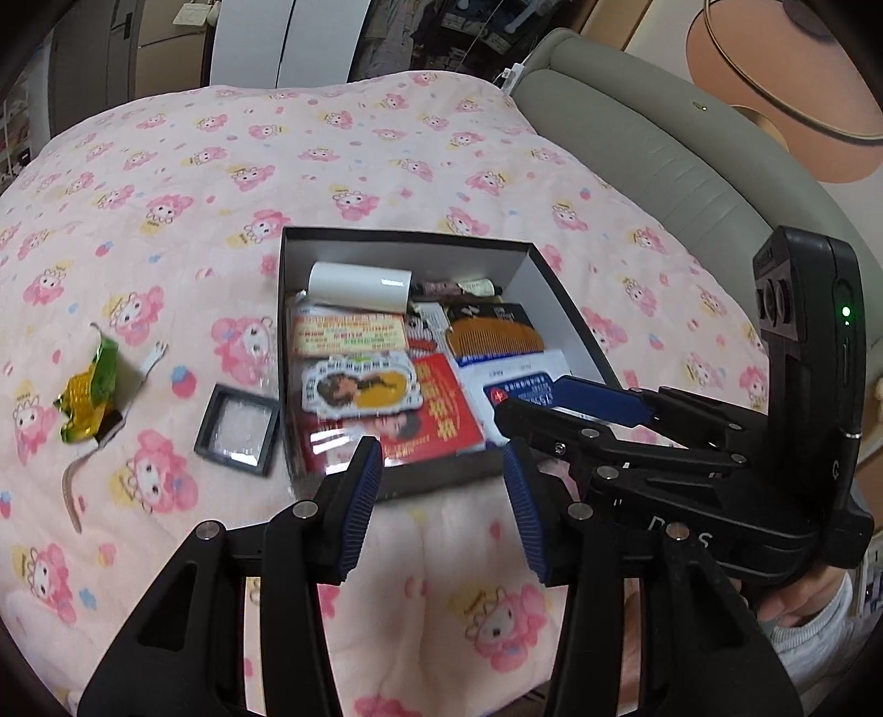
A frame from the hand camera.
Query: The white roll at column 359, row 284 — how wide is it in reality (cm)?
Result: 4.4 centimeters
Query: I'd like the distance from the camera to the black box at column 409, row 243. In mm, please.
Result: 346 millimeters
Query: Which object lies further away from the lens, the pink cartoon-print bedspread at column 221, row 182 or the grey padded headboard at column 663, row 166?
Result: the grey padded headboard
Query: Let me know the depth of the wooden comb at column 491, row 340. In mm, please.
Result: 359 millimeters
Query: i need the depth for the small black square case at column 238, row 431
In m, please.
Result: 0.260 meters
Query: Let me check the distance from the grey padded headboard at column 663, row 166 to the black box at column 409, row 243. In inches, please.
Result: 31.2 inches
